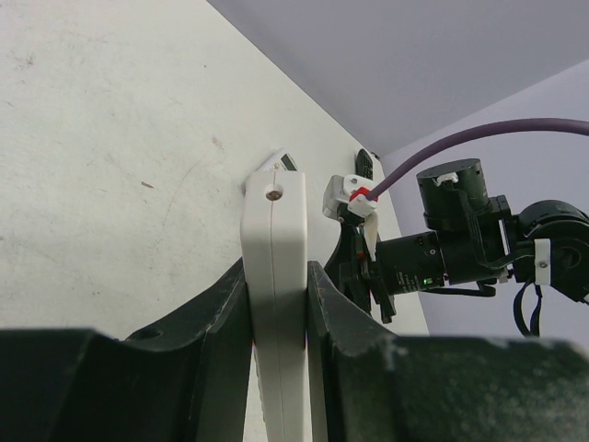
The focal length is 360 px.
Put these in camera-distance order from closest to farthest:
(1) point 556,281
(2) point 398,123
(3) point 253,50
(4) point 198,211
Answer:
1. (1) point 556,281
2. (4) point 198,211
3. (3) point 253,50
4. (2) point 398,123

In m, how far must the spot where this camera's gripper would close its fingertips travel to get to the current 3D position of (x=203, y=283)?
0.207

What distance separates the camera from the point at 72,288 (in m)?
0.242

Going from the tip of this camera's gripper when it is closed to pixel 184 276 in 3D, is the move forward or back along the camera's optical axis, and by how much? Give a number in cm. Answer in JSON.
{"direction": "forward", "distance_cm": 17.2}

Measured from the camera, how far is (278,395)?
6.09 inches

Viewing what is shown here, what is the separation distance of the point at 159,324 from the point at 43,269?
0.200 meters

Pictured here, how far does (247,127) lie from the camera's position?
49.9cm

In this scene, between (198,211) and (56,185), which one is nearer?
(56,185)

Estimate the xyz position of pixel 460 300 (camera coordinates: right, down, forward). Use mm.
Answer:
(382, 172, 819)

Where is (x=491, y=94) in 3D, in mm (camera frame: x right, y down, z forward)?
(482, -316, 866)

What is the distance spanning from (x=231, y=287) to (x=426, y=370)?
0.082 metres

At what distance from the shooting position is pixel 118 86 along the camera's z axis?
33.7 centimetres

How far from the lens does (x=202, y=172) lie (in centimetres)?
39.2

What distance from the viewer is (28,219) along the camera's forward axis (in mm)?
235

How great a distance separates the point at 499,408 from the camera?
0.097ft

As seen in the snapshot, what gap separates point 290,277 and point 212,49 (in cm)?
47.7

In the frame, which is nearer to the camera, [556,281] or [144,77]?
[556,281]

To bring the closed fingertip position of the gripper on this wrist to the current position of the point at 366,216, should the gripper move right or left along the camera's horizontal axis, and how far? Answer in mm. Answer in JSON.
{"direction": "right", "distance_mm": 74}

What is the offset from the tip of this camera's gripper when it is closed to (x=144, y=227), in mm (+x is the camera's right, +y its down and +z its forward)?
(-121, -15, 156)

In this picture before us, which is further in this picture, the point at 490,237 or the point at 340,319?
the point at 490,237

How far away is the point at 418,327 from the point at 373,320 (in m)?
0.763

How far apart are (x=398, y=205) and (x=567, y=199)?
370mm

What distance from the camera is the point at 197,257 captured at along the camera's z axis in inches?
13.48

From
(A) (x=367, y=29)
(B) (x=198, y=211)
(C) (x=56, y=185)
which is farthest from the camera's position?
(A) (x=367, y=29)

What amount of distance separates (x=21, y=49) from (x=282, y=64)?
0.504m

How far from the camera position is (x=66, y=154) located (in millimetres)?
272

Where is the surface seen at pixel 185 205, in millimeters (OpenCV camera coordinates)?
(-105, -19, 353)
